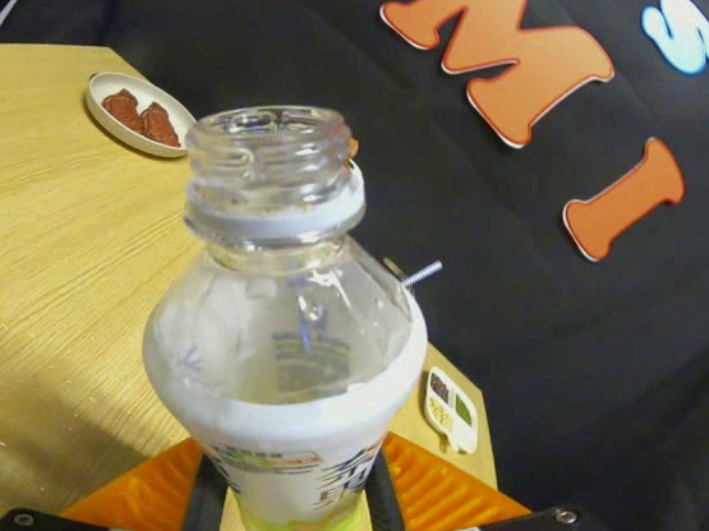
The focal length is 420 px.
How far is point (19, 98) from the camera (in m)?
0.462
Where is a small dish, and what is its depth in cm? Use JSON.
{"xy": [139, 115], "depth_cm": 61.6}
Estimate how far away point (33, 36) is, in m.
0.749
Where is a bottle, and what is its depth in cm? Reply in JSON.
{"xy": [286, 323], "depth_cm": 7.8}
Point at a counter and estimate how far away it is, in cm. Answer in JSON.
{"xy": [5, 157], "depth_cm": 38.4}
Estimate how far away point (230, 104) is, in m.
0.728
